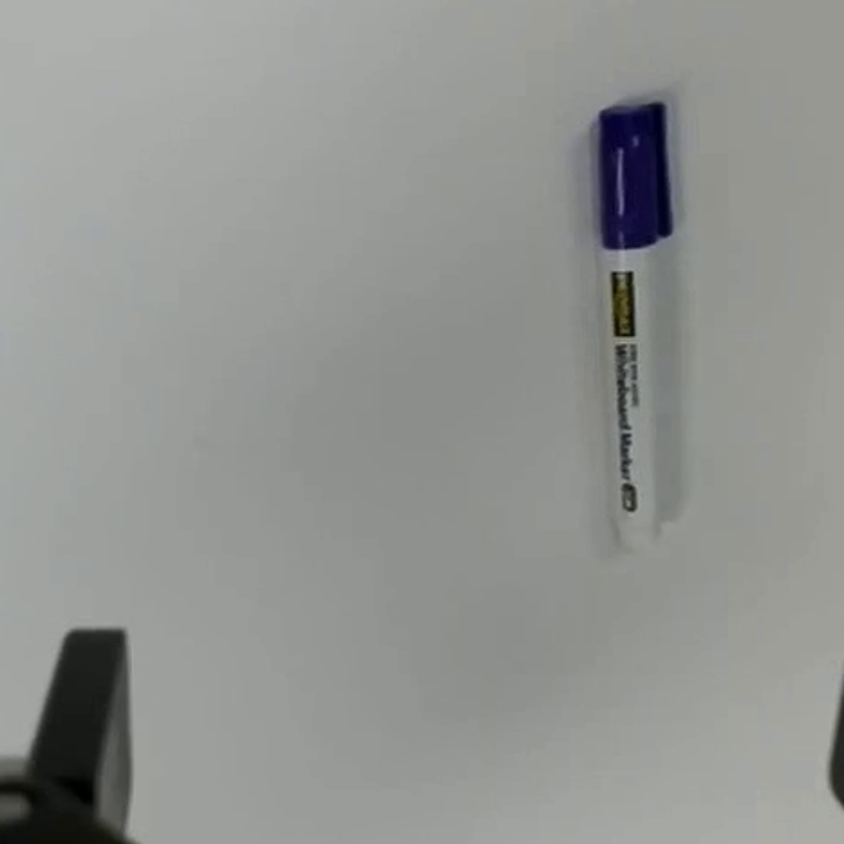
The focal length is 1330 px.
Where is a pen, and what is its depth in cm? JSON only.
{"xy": [635, 147], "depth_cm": 36.6}
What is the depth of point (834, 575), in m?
0.42
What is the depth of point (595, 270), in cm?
39.1
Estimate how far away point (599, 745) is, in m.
0.46
